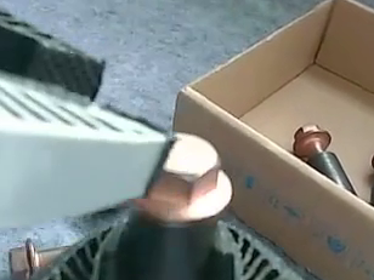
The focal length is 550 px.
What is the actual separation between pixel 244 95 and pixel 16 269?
152 millimetres

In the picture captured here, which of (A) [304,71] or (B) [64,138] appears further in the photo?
(A) [304,71]

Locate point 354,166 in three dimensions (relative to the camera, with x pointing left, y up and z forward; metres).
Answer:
(-0.091, -0.015, 0.296)

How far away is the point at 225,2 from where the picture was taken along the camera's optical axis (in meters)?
0.42

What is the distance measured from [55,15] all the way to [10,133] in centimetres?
32.6

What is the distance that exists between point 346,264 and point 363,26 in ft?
0.54

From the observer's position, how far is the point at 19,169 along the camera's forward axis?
70mm

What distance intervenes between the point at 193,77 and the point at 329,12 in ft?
0.31

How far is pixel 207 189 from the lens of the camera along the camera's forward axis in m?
0.10

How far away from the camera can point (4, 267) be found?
22.9 cm

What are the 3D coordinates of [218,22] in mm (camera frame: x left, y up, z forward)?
(-22, 85, 395)

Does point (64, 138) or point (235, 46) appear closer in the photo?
point (64, 138)

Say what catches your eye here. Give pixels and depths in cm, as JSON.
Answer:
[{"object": "copper bolt", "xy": [183, 181], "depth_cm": 9.7}]

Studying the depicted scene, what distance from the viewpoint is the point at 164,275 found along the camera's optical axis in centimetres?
10.8

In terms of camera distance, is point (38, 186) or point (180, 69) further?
point (180, 69)

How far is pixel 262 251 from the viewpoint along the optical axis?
0.11m

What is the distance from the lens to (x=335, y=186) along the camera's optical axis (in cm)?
21.0

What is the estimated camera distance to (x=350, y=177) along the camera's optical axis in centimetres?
28.9
